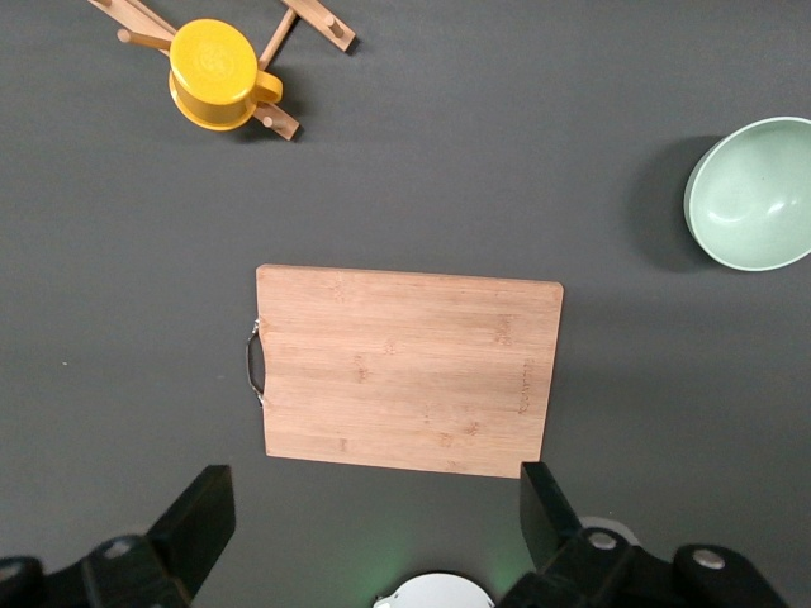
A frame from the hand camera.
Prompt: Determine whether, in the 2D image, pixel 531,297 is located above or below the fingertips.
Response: Above.

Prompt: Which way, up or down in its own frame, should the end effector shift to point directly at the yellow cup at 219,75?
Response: Up.

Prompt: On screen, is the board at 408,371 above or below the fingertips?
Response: Above.

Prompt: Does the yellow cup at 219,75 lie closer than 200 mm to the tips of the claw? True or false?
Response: False.

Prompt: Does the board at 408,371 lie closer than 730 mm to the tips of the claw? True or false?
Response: True.

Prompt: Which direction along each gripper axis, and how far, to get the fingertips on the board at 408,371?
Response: 9 mm to the right; 42 mm down; 389 mm forward.

